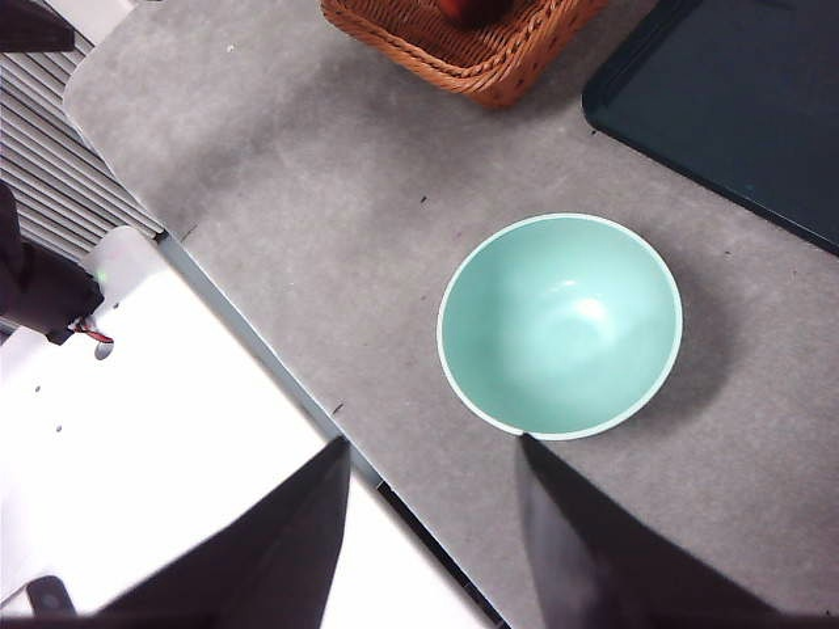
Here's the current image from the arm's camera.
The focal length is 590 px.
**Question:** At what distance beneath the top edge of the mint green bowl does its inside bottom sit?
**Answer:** approximately 6.4 centimetres

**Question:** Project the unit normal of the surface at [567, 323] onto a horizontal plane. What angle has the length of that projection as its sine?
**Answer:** approximately 6°

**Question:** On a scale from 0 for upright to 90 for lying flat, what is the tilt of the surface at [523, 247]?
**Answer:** approximately 14°

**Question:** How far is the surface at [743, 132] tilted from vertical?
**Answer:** approximately 89°

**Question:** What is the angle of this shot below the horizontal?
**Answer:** approximately 59°

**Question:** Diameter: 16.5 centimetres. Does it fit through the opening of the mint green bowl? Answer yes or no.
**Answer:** no

